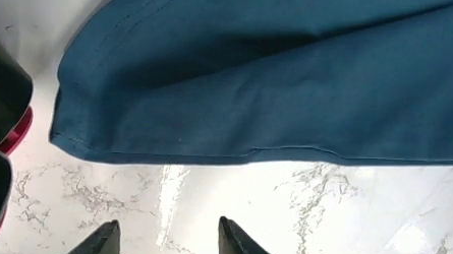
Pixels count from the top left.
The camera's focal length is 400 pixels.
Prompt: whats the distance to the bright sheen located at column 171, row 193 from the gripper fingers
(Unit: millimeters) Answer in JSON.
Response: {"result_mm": 126}

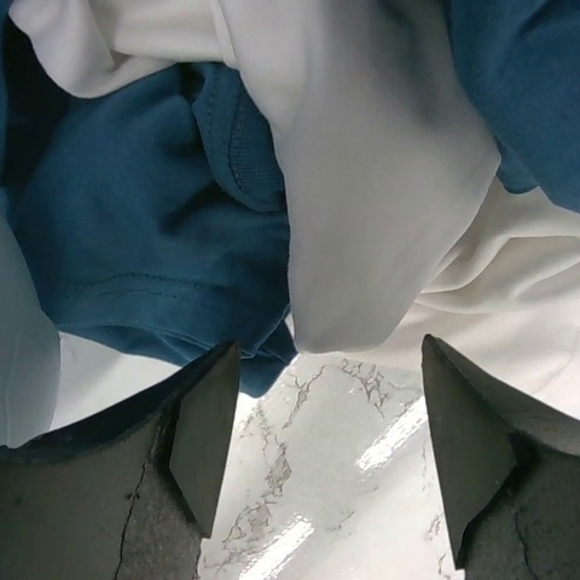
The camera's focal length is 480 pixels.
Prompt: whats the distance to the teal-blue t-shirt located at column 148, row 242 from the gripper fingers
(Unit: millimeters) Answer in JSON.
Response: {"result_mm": 62}

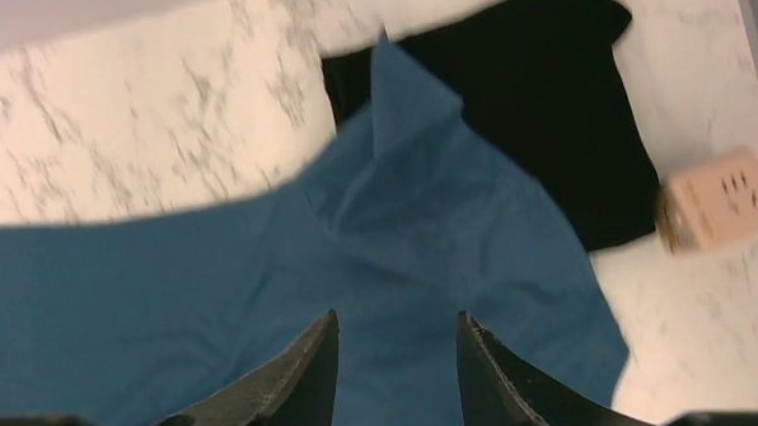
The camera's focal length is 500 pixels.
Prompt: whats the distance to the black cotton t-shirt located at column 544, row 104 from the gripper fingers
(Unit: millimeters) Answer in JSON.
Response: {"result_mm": 278}

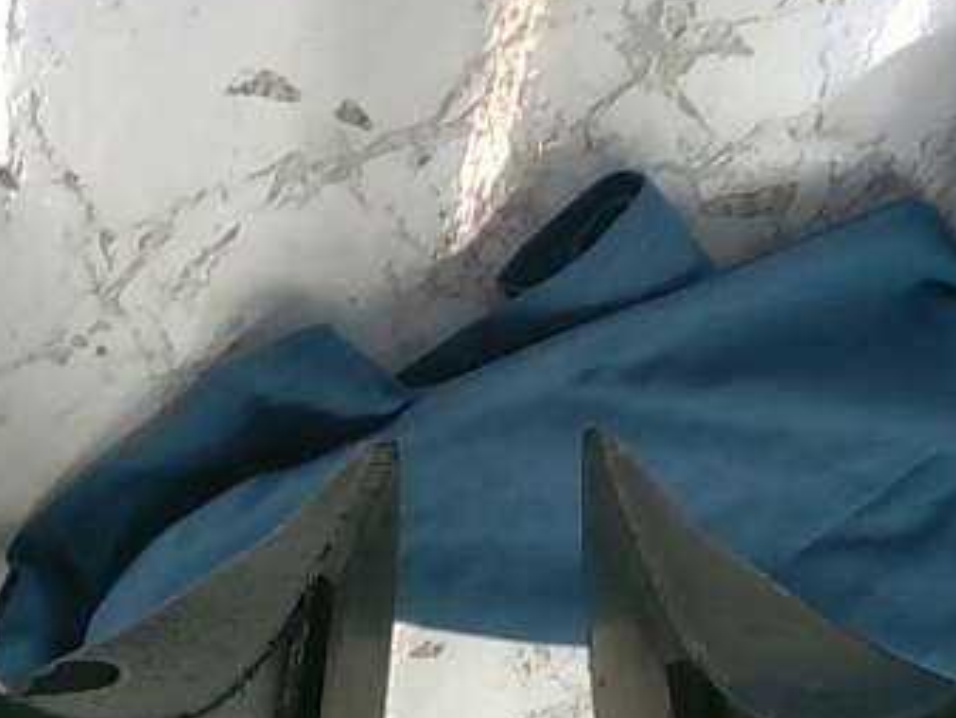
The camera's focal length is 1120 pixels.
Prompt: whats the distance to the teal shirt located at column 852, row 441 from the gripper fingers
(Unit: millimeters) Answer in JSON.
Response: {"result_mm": 177}

